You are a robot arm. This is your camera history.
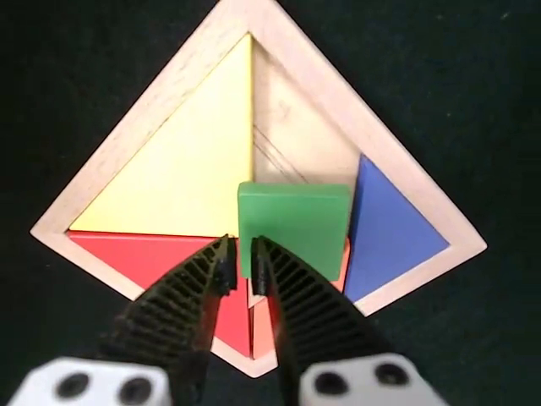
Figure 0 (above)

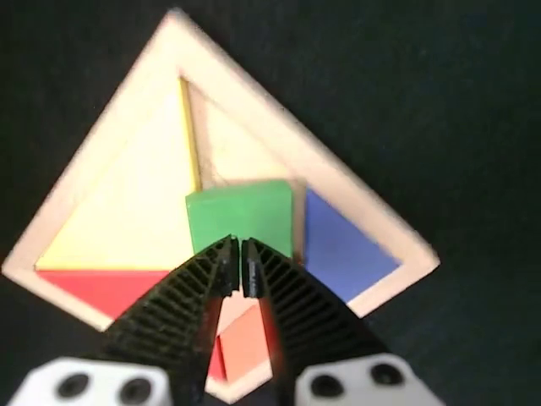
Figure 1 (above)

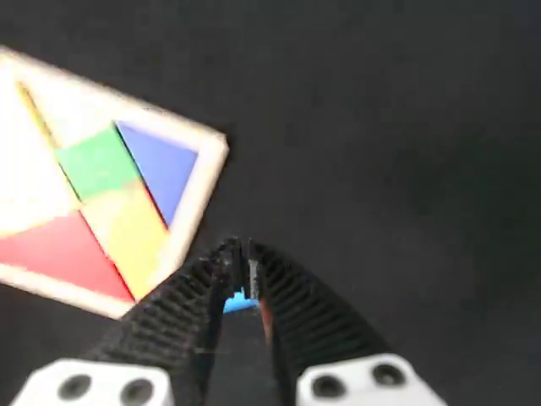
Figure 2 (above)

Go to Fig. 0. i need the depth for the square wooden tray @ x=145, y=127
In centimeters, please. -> 12.3 cm from the camera.
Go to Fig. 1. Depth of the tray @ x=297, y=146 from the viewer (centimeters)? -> That's 12.2 cm.
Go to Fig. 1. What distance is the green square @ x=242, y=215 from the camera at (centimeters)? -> That's 12.3 cm.
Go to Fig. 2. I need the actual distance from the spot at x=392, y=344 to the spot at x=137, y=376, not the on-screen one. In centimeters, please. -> Roughly 20.9 cm in a straight line.
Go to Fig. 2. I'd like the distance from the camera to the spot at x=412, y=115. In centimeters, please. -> That's 20.7 cm.
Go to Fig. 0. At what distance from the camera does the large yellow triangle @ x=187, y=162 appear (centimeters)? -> Looks like 12.8 cm.
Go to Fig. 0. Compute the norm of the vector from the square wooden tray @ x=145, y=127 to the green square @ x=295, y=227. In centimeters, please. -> Best guess: 5.8 cm.
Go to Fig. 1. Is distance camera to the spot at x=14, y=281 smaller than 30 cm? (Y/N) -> Y
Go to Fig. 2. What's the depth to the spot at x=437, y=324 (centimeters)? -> Depth: 24.3 cm.
